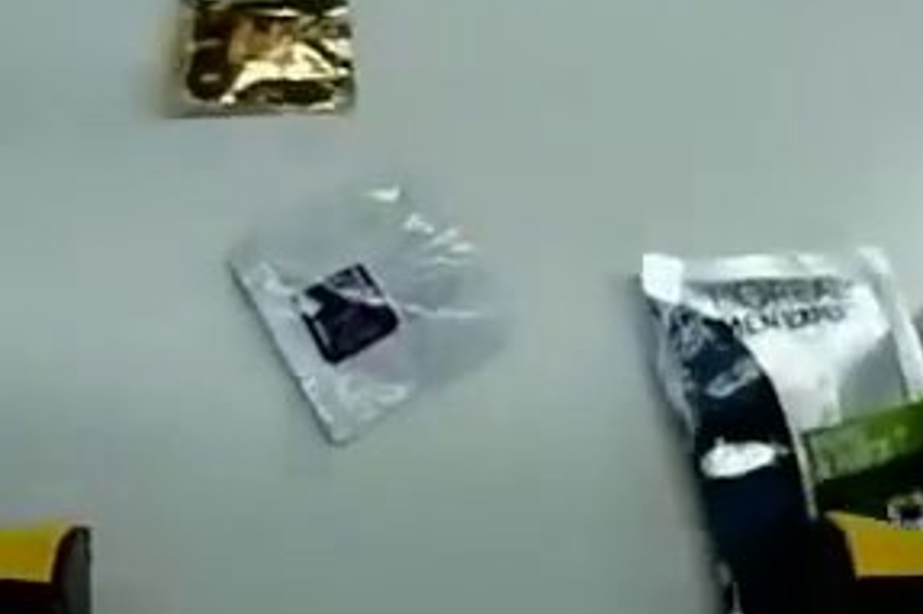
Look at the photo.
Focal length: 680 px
**Question:** Planning a pinch grasp on the dark label at (x=365, y=307): how wide is it in inches? Just the number.
**Answer:** 0.9

**Question:** the packet at (x=799, y=448) or the gold sachet at (x=265, y=53) nearer to camera
**Answer:** packet

